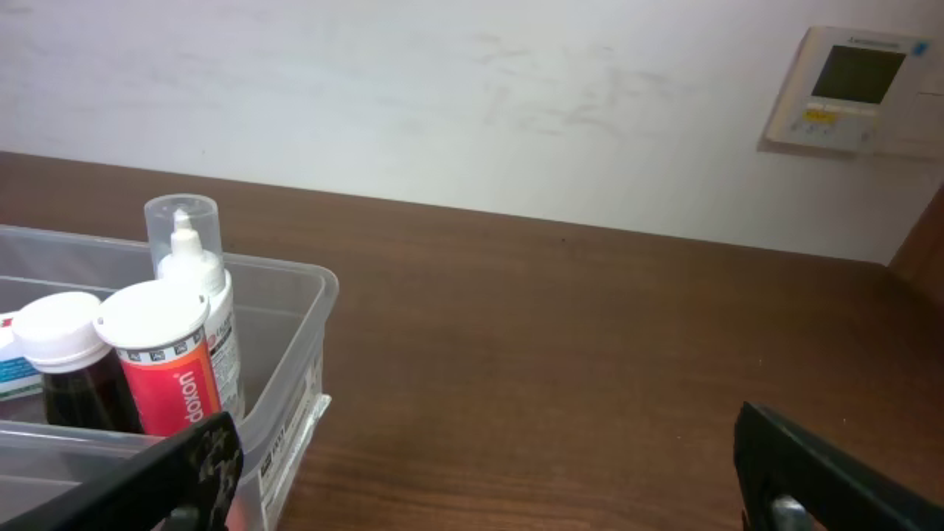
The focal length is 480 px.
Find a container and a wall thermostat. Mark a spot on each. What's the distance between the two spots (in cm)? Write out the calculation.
Container: pixel (53, 263), depth: about 27.7 cm
Wall thermostat: pixel (853, 95), depth: about 52.2 cm
Difference in the image plane: about 69.3 cm
Depth difference = 52.2 - 27.7 = 24.5 cm
Distance = sqrt(difference in the image plane^2 + depth difference^2) = sqrt(69.3^2 + 24.5^2) = 73.5 cm
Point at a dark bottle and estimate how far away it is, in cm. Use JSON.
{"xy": [86, 393], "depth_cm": 19.1}
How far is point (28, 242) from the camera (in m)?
0.27
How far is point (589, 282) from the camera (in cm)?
50.2
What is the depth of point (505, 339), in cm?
40.1
